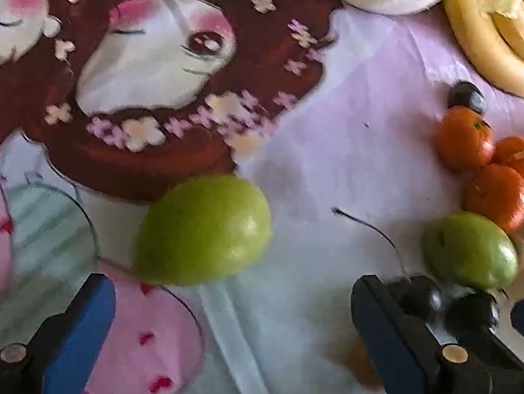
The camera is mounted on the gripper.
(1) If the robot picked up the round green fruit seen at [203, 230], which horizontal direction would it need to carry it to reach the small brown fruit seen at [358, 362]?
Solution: right
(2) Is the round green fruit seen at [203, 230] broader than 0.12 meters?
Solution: No.
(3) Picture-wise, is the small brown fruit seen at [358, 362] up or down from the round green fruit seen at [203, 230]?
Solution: down
